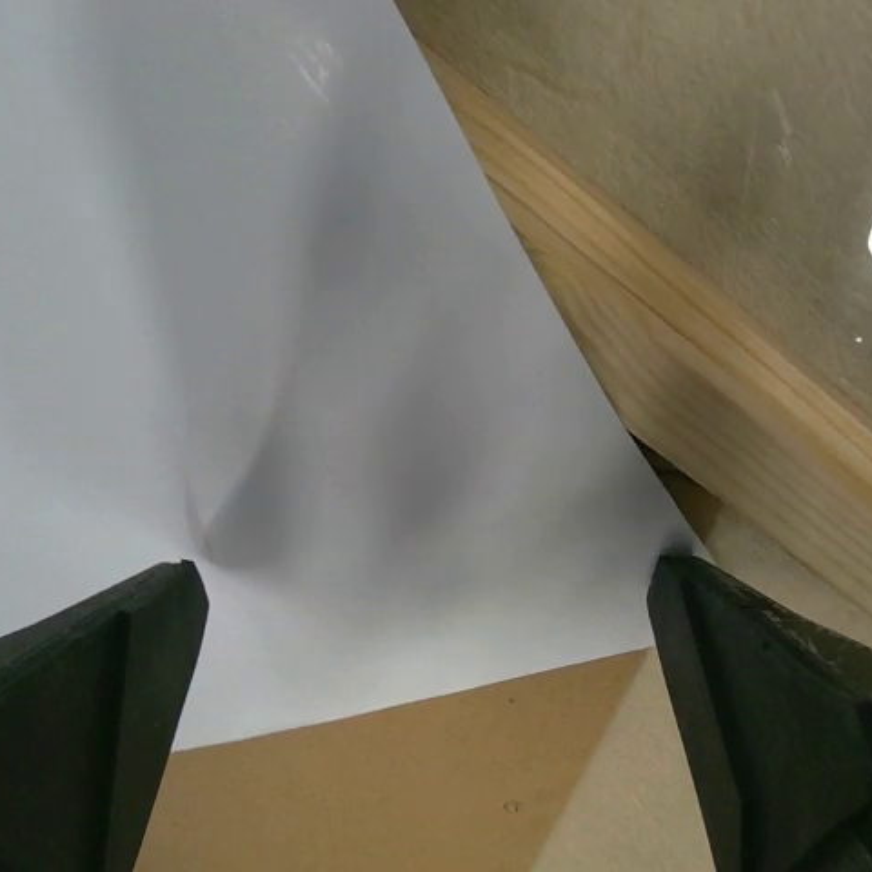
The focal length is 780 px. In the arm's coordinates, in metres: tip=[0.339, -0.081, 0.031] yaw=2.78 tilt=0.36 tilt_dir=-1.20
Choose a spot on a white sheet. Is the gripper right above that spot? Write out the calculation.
White sheet: at (124, 322)
Going straight down, the gripper lands at: (450, 528)
Error right in the picture ≈ -0.062 m
Error up in the picture ≈ 0.041 m
Picture right, in the arm's axes = (cos(yaw), sin(yaw)) = (cos(2.78), sin(2.78)) = (-0.935, 0.354)
Picture up, in the arm's axes = (-sin(yaw), cos(yaw)) = (-0.354, -0.935)
Move = error right · picture right + error up · picture up = -0.062 · (-0.935, 0.354) + 0.041 · (-0.354, -0.935) = (0.043, -0.060) m
Target = tip + move = (0.339, -0.081) + (0.043, -0.060) = (0.382, -0.141) m
Distance to move = √(0.043² + (-0.060)²) = 0.074 m
Lined up (within 0.02 m)? 0.074 ≥ 0.02, so no
